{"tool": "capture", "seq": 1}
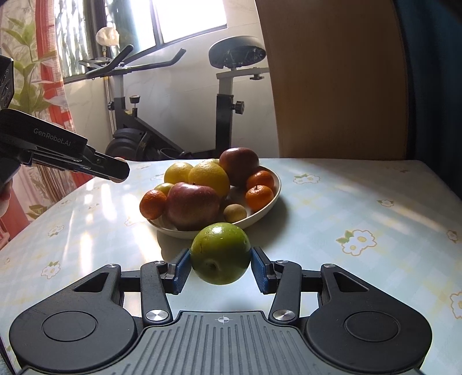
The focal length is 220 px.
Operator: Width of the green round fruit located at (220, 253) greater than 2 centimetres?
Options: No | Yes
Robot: Yes
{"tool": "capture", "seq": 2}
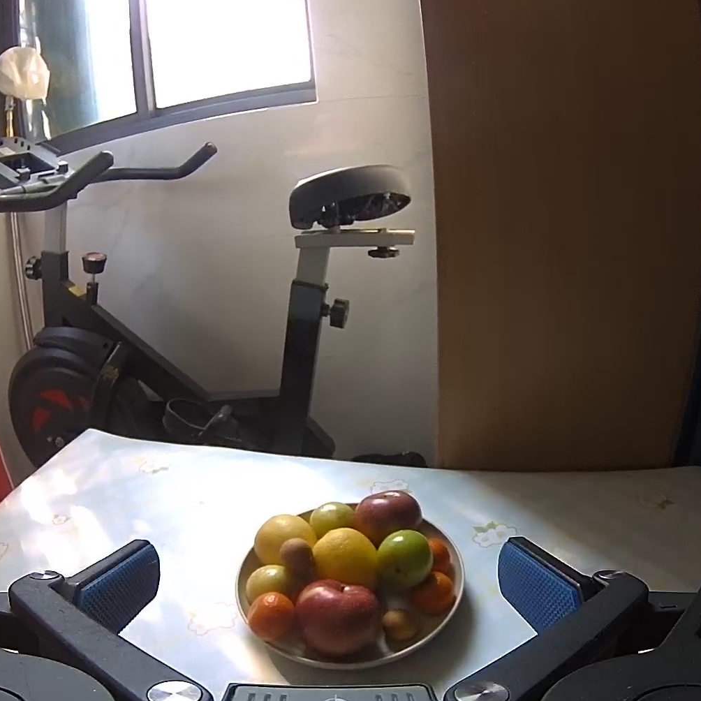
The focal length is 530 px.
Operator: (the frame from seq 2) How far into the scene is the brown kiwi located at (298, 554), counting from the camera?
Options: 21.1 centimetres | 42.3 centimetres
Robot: 42.3 centimetres
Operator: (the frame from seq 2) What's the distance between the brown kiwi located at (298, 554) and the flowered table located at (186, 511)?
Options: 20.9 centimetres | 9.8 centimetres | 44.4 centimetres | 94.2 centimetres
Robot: 20.9 centimetres
